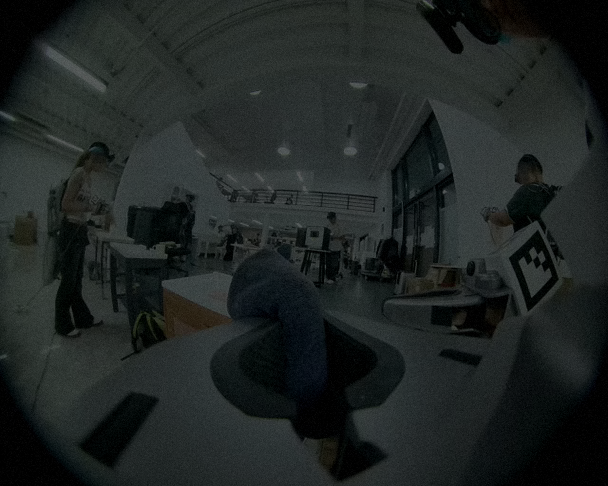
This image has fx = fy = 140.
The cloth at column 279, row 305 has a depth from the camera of 8 cm.
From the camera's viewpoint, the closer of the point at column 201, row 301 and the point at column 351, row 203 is the point at column 201, row 301.
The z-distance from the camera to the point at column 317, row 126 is 430 cm.
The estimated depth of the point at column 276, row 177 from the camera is 641 cm.
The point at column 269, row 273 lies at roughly 10 cm from the camera.
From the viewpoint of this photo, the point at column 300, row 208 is 640 cm away.
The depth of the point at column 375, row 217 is 613 cm.
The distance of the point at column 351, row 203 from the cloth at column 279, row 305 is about 692 cm.
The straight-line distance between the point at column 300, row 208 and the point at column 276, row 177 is 191 cm.
